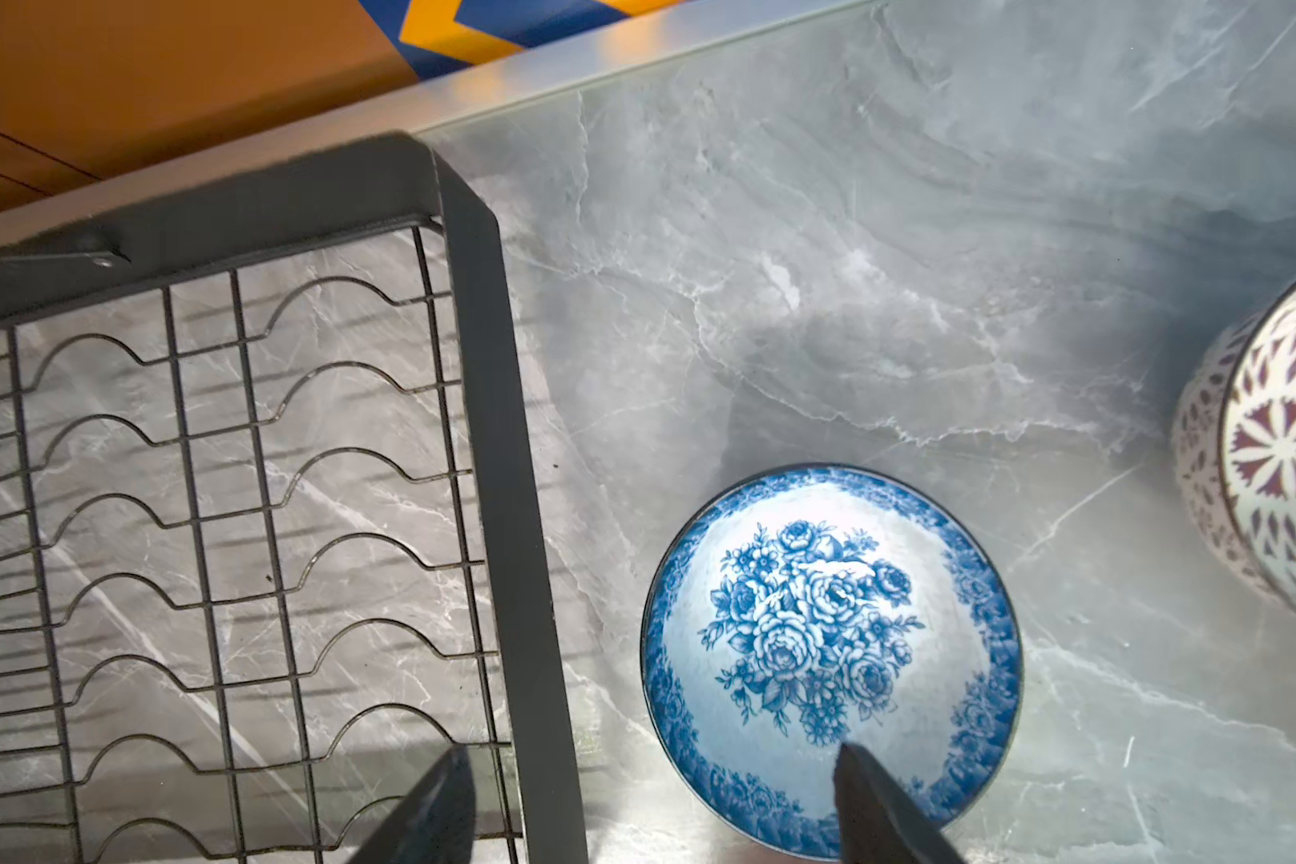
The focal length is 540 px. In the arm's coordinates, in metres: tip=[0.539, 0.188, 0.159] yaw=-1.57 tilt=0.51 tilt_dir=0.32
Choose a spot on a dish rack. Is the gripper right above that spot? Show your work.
Dish rack: pixel (226, 575)
Going straight down, the gripper lands at: (702, 609)
Offset right in the picture ≈ -0.230 m
Offset up in the picture ≈ 0.004 m
Picture right, in the arm's axes = (cos(yaw), sin(yaw)) = (cos(-1.57), sin(-1.57)) = (0.001, -1.000)
Picture up, in the arm's axes = (-sin(yaw), cos(yaw)) = (1.000, 0.001)
Move = offset right × picture right + offset up × picture up = -0.230 × (0.001, -1.000) + 0.004 × (1.000, 0.001) = (0.004, 0.230) m
Goal = tip + move = (0.539, 0.188) + (0.004, 0.230) = (0.543, 0.418) m
Distance to move = √(0.004² + 0.230²) = 0.230 m
Lined up (within 0.02 m)? 0.230 ≥ 0.02, so no
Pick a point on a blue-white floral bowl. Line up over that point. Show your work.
Blue-white floral bowl: pixel (829, 629)
Going straight down, the gripper lands at: (702, 609)
Offset right in the picture ≈ 0.051 m
Offset up in the picture ≈ -0.010 m
Picture right, in the arm's axes = (cos(yaw), sin(yaw)) = (cos(-1.57), sin(-1.57)) = (0.001, -1.000)
Picture up, in the arm's axes = (-sin(yaw), cos(yaw)) = (1.000, 0.001)
Move = offset right × picture right + offset up × picture up = 0.051 × (0.001, -1.000) + (-0.010) × (1.000, 0.001) = (-0.010, -0.051) m
Goal = tip + move = (0.539, 0.188) + (-0.010, -0.051) = (0.529, 0.137) m
Distance to move = √((-0.010)² + (-0.051)²) = 0.052 m
Lined up before the move (within 0.02 m)? 0.052 ≥ 0.02, so no
